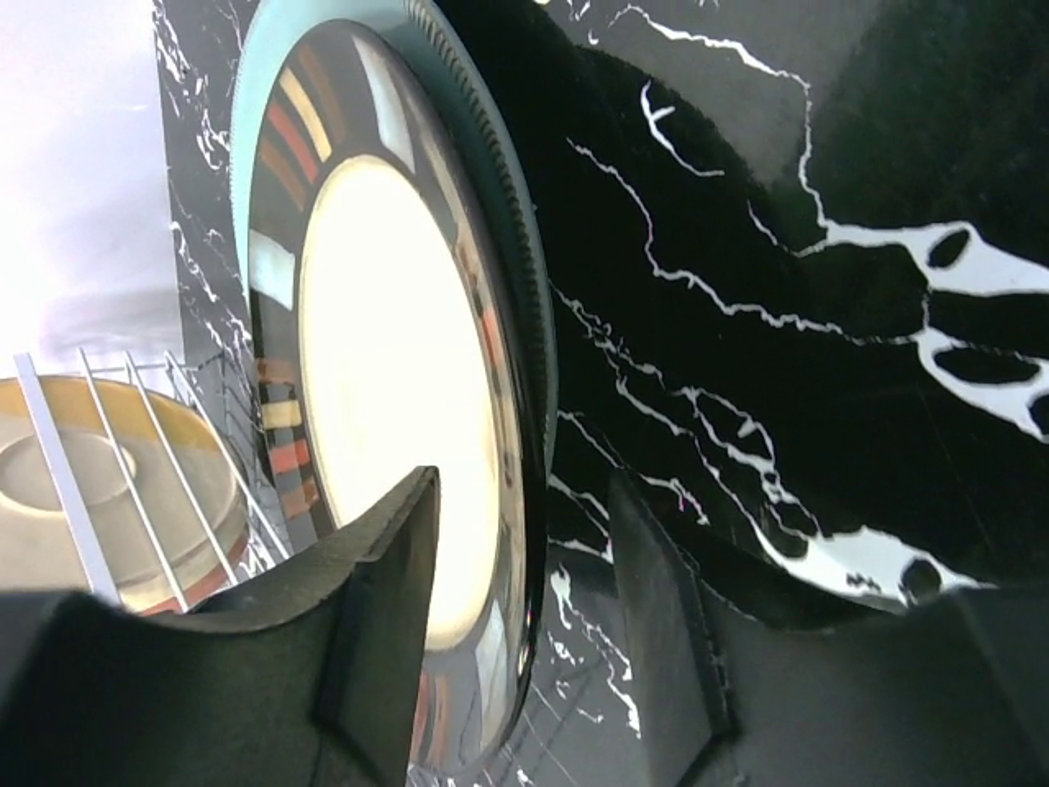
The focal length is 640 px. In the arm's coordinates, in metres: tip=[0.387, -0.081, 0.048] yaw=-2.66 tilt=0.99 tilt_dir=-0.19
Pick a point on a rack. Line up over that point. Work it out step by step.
Rack: at (267, 533)
Where the gripper would land: (628, 444)
Error right in the image ≈ -0.307 m
Error up in the image ≈ -0.158 m
Image right, in the arm's axes = (cos(yaw), sin(yaw)) = (cos(-2.66), sin(-2.66)) = (-0.886, -0.463)
Image up, in the arm's axes = (-sin(yaw), cos(yaw)) = (0.463, -0.886)
Move = error right · image right + error up · image up = -0.307 · (-0.886, -0.463) + (-0.158) · (0.463, -0.886) = (0.199, 0.282) m
New position = tip + move = (0.387, -0.081) + (0.199, 0.282) = (0.586, 0.201) m
Length of the move = √(0.199² + 0.282²) = 0.345 m
Lined up already (within 0.02 m)? 0.345 ≥ 0.02, so no
